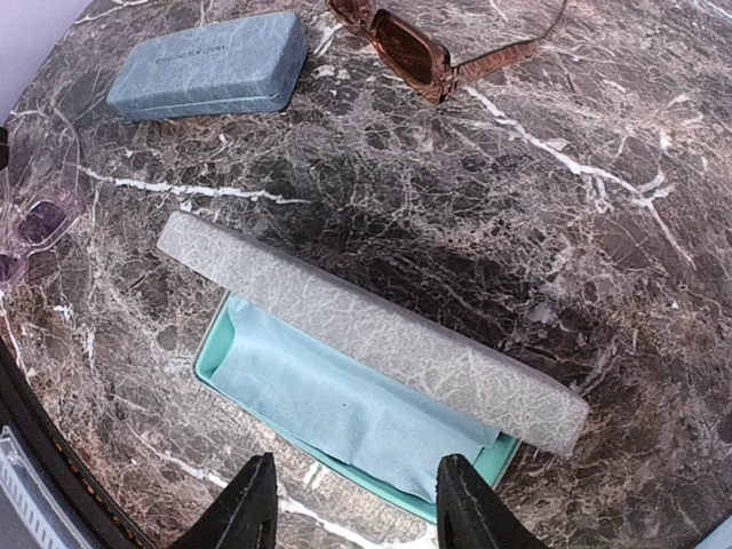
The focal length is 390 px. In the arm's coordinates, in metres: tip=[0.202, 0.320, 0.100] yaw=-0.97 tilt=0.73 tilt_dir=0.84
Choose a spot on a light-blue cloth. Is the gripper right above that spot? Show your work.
Light-blue cloth: pixel (326, 399)
Going straight down, the gripper lands at: (396, 430)
Offset right in the picture ≈ -0.034 m
Offset up in the picture ≈ 0.015 m
Picture right, in the arm's axes = (cos(yaw), sin(yaw)) = (cos(-0.97), sin(-0.97)) = (0.565, -0.825)
Picture up, in the arm's axes = (-sin(yaw), cos(yaw)) = (0.825, 0.565)
Move = offset right × picture right + offset up × picture up = -0.034 × (0.565, -0.825) + 0.015 × (0.825, 0.565) = (-0.007, 0.037) m
Target = tip + move = (0.202, 0.320) + (-0.007, 0.037) = (0.195, 0.357) m
Distance to move = √((-0.007)² + 0.037²) = 0.038 m
Lined up (within 0.02 m)? 0.038 ≥ 0.02, so no
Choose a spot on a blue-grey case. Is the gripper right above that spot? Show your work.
Blue-grey case: pixel (240, 65)
Going straight down, the gripper lands at: (396, 430)
Offset right in the picture ≈ -0.085 m
Offset up in the picture ≈ 0.209 m
Picture right, in the arm's axes = (cos(yaw), sin(yaw)) = (cos(-0.97), sin(-0.97)) = (0.565, -0.825)
Picture up, in the arm's axes = (-sin(yaw), cos(yaw)) = (0.825, 0.565)
Move = offset right × picture right + offset up × picture up = -0.085 × (0.565, -0.825) + 0.209 × (0.825, 0.565) = (0.124, 0.188) m
Target = tip + move = (0.202, 0.320) + (0.124, 0.188) = (0.326, 0.508) m
Distance to move = √(0.124² + 0.188²) = 0.225 m
Lined up (within 0.02 m)? 0.225 ≥ 0.02, so no
